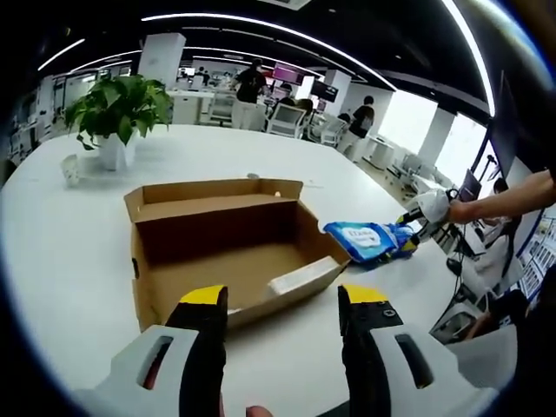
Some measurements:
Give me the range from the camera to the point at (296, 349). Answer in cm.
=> 20.2 centimeters.
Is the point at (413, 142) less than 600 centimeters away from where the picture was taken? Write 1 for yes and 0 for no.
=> 1
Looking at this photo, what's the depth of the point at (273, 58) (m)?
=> 4.702 meters.
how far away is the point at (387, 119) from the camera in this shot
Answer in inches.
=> 178.6 inches.
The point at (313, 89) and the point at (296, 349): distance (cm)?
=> 400.9 centimeters.
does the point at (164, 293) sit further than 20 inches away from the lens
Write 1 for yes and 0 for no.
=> 0
